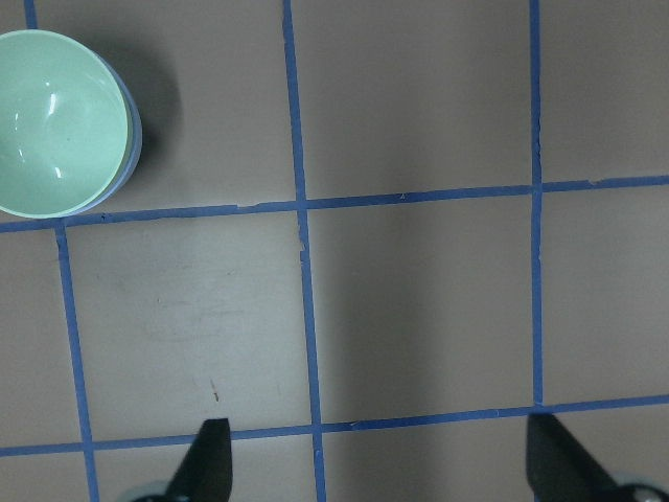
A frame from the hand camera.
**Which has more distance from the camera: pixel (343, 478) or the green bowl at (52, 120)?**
pixel (343, 478)

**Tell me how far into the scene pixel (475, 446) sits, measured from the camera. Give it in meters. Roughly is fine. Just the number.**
0.55

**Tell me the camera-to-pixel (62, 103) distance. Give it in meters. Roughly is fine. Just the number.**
0.45

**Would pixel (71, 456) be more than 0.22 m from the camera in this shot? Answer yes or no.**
Yes.

